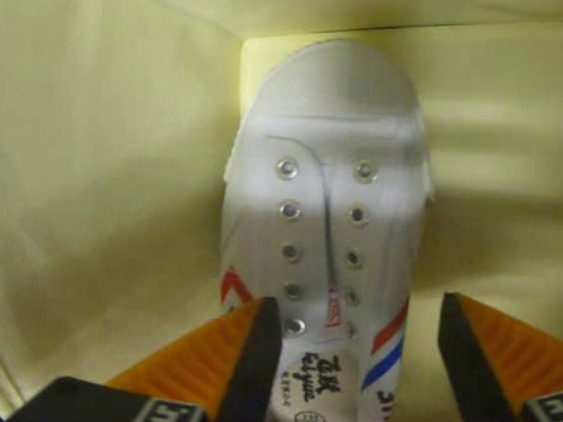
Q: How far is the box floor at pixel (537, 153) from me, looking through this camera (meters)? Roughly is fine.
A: 0.15 meters
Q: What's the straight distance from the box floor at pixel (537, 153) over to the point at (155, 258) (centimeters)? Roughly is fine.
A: 17 centimeters
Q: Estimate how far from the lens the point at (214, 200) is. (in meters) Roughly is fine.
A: 0.20 meters
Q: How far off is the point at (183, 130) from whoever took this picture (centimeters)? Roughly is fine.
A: 17 centimeters
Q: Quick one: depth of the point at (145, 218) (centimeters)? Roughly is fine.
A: 15 centimeters
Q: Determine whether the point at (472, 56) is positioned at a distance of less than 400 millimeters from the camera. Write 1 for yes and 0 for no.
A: 1
